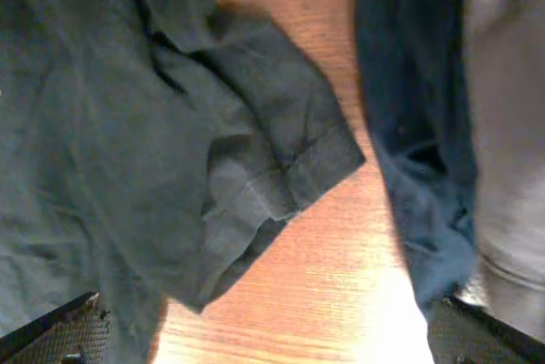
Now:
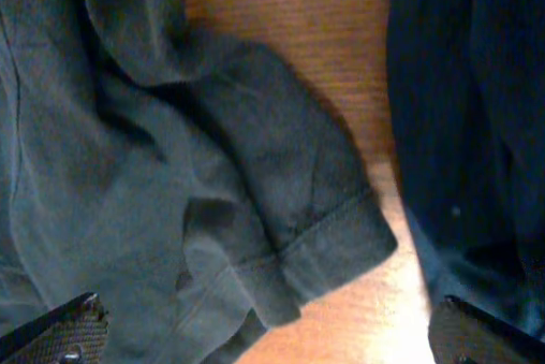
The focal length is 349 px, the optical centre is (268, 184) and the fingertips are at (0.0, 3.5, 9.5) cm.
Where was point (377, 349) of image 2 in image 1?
[355, 250]
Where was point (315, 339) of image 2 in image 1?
[309, 248]
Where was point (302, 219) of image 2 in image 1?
[298, 147]
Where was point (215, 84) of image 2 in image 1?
[233, 52]
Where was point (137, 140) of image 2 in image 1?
[179, 93]
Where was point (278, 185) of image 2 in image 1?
[280, 123]
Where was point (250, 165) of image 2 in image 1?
[260, 111]
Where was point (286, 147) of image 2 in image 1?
[286, 96]
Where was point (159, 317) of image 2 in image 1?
[190, 234]
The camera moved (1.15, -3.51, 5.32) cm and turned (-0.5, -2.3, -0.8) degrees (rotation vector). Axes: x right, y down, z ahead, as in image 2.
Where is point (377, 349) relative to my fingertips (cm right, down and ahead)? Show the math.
Same point in image 1: (355, 250)
Lens distortion: small
Corrected for the turn = (355, 250) rotated by (0.5, 2.3, 0.8) degrees = (369, 249)
Parallax in y = 249 - 349 = -100 px
Pixels from centre = 249 - 184 = 65 px
Depth = (focal length * move down - pixels from centre * move ahead) / parallax = (349 * (-3.51) - 65 * 5.32) / (-100) = (-1224.99 - 345.8) / (-100) = -1570.79 / (-100) = 15.7 cm
Right of the camera = (x - centre x) * depth / focal length = (377 - 268) * 15.7 / 349 = 4.9 cm
Down from the camera = (y - centre y) * depth / focal length = (349 - 184) * 15.7 / 349 = 7.4 cm
Offset = (right, down, depth) - fingertips = (4.9, 7.4, 15.7) - (0.0, 3.5, 9.5) = (4.9, 3.9, 6.2) cm
Between the fingers? no
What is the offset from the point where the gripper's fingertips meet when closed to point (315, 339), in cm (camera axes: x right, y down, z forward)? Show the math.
Same point in image 1: (309, 248)
Lens distortion: small
Corrected for the turn = (309, 248) rotated by (0.5, 2.3, 0.8) degrees = (322, 246)
Parallax in y = 246 - 339 = -93 px
Pixels from centre = 246 - 184 = 62 px
Depth = (focal length * move down - pixels from centre * move ahead) / parallax = (349 * (-3.51) - 62 * 5.32) / (-93) = (-1224.99 - 329.84) / (-93) = -1554.83 / (-93) = 16.7 cm
Right of the camera = (x - centre x) * depth / focal length = (315 - 268) * 16.7 / 349 = 2.2 cm
Down from the camera = (y - centre y) * depth / focal length = (339 - 184) * 16.7 / 349 = 7.4 cm
Offset = (right, down, depth) - fingertips = (2.2, 7.4, 16.7) - (0.0, 3.5, 9.5) = (2.2, 3.9, 7.2) cm
Between the fingers? no
